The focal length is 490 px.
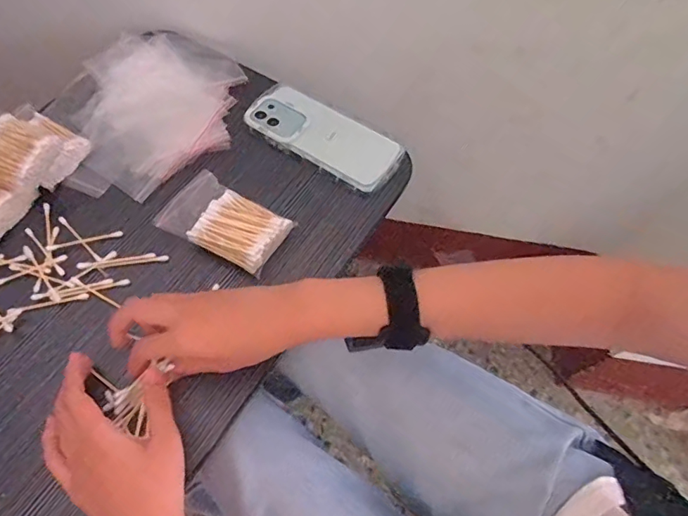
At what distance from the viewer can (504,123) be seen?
687 mm

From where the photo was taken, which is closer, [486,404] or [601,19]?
[486,404]

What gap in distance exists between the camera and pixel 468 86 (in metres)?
0.682

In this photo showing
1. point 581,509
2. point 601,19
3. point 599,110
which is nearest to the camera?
point 581,509

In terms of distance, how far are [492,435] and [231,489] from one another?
221 millimetres

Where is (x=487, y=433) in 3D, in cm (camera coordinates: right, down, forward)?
(11.8, 14.7, 42.3)

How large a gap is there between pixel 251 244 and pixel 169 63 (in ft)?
0.849

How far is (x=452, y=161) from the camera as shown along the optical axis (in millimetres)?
764

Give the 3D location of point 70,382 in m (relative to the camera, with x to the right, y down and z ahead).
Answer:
(-0.195, 0.089, 0.325)

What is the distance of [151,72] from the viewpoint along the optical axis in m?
0.523

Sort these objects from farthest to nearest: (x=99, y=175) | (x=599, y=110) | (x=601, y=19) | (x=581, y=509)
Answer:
1. (x=599, y=110)
2. (x=601, y=19)
3. (x=99, y=175)
4. (x=581, y=509)

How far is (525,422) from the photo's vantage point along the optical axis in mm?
446

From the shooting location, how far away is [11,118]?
435 mm

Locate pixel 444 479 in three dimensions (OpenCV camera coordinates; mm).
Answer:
(84, 189, 426)

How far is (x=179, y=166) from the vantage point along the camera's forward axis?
1.605 feet

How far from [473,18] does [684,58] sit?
0.717 ft

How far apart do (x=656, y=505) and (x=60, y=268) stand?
1.771 feet

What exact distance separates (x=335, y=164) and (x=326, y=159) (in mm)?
11

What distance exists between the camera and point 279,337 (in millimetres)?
345

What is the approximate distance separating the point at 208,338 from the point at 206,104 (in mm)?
287

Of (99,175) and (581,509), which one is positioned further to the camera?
(99,175)

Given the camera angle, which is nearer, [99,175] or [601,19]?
[99,175]

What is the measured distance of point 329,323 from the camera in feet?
1.133
